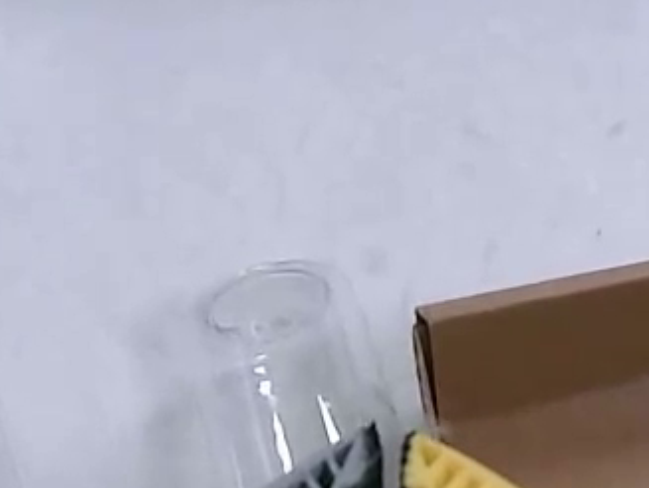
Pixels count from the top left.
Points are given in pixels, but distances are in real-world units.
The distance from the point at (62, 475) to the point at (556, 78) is 18.7 cm.
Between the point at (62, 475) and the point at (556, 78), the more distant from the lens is the point at (556, 78).
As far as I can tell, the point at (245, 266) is 25.7 cm from the camera.
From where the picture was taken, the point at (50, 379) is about 24.2 cm away.
